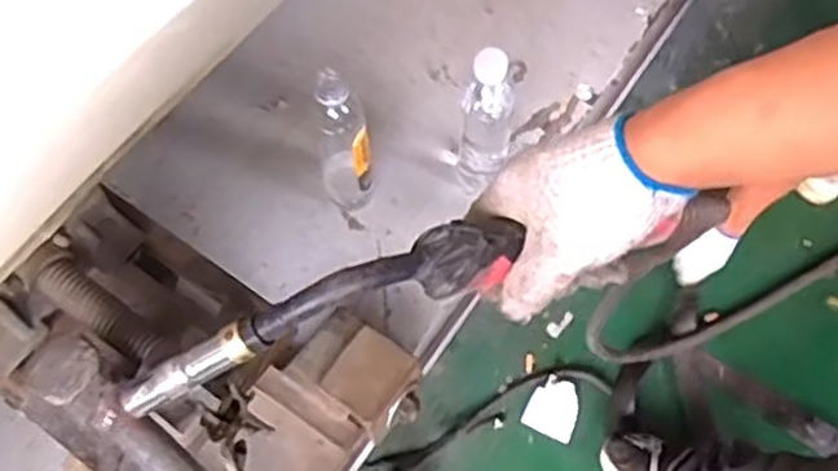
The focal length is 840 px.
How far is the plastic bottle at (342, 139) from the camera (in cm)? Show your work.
Edges: (334, 70), (348, 211)
Physical size ~ 14.7 cm
Size in pixels = sqrt((348 - 334)**2 + (211 - 70)**2) = 142 px
Depth = focal length * physical size / size in pixels = 840 * 14.7 / 142 = 87.0 cm
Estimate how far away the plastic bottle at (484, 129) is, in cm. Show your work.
Edges: (487, 47), (476, 194)
Physical size ~ 15.4 cm
Size in pixels = sqrt((487 - 476)**2 + (194 - 47)**2) = 147 px
Depth = focal length * physical size / size in pixels = 840 * 15.4 / 147 = 88.0 cm
